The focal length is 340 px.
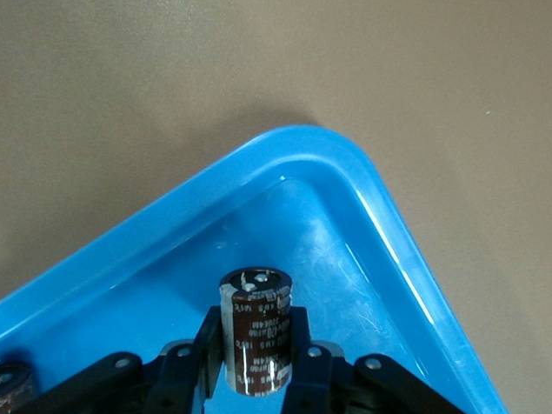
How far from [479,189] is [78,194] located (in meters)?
0.200

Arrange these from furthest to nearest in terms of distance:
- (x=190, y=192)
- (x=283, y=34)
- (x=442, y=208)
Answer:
1. (x=442, y=208)
2. (x=283, y=34)
3. (x=190, y=192)

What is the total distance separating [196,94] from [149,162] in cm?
3.8

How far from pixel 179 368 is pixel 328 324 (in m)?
0.094

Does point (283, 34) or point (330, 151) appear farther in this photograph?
point (283, 34)

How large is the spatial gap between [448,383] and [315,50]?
6.99 inches

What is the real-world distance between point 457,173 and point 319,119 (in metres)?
0.077

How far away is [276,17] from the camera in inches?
5.94

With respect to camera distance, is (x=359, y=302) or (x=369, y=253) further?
(x=359, y=302)

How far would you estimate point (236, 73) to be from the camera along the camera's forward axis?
0.506 ft

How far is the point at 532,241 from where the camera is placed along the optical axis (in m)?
0.182

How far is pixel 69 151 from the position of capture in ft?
0.509

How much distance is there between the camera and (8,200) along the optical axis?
6.19 inches

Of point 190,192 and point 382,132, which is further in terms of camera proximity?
point 382,132

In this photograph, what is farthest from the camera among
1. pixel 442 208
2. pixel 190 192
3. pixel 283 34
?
pixel 442 208

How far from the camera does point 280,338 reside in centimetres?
13.2

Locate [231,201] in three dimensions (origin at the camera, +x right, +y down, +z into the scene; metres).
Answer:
(-0.020, -0.002, 0.150)

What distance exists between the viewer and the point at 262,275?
0.143m

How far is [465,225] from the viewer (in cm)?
17.7

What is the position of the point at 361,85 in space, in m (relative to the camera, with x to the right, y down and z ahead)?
(0.040, -0.057, 0.159)

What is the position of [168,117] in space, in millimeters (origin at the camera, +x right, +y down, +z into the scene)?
(-50, -41, 156)

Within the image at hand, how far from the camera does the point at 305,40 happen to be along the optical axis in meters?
0.154
